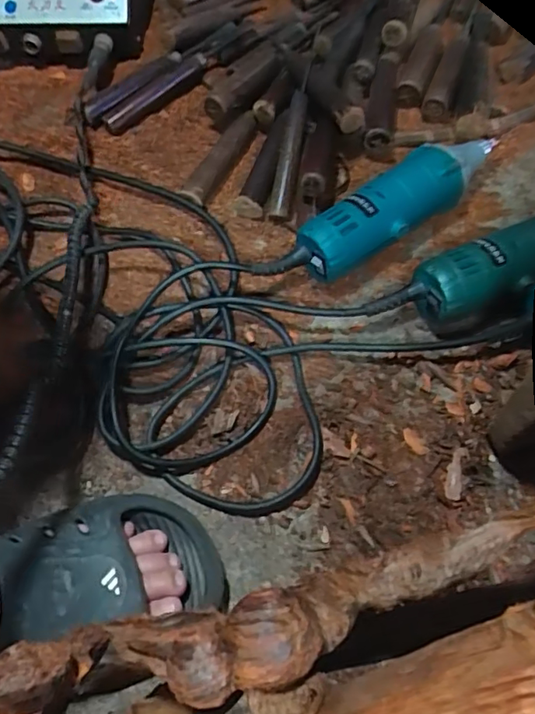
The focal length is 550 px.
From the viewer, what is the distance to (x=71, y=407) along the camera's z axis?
40.6 centimetres

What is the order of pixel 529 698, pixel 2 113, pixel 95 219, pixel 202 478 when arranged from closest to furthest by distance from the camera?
pixel 529 698 → pixel 202 478 → pixel 95 219 → pixel 2 113

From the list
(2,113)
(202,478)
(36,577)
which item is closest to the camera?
(36,577)

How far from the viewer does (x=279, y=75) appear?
52.4 cm

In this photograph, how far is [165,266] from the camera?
18.57 inches

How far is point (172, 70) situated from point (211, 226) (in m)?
0.184

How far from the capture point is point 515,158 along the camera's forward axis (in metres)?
0.521

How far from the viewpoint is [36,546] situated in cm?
32.4

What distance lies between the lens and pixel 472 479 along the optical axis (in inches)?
15.24

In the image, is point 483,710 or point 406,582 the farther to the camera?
point 406,582

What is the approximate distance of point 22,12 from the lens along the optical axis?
56.5cm

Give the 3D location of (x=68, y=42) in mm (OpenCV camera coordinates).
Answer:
(-203, -319, 562)

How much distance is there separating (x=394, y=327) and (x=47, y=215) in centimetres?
32.5

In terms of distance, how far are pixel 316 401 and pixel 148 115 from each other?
1.080ft

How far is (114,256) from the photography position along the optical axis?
0.473 meters

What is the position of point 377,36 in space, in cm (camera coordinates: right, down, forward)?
(10.6, -30.9, 53.4)

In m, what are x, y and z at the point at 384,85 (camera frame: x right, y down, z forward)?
(0.109, -0.252, 0.514)

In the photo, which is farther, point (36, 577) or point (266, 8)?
point (266, 8)

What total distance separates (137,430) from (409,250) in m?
0.268

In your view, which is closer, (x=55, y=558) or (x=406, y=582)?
(x=406, y=582)

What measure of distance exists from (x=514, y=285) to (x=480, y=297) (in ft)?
0.094

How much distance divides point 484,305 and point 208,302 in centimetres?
21.0

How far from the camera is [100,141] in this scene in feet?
1.733
